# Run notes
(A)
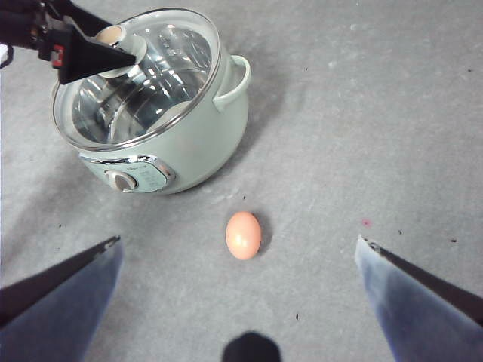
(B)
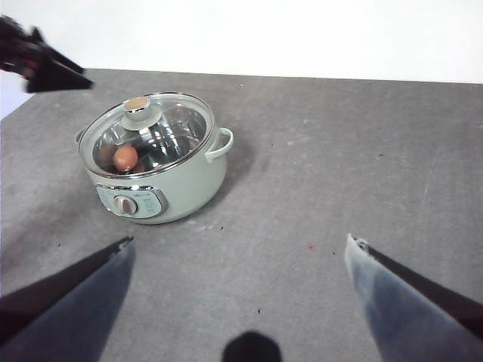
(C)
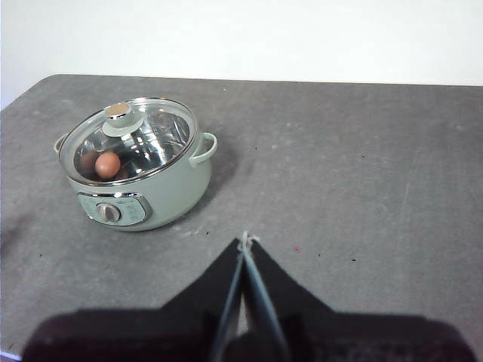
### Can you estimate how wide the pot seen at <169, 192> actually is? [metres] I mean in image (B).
0.233 m

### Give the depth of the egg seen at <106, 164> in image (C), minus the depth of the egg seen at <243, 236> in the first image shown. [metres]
0.234 m

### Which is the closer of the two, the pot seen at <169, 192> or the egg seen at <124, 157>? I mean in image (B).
The pot

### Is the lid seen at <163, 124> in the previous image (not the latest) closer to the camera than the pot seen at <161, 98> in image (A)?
No

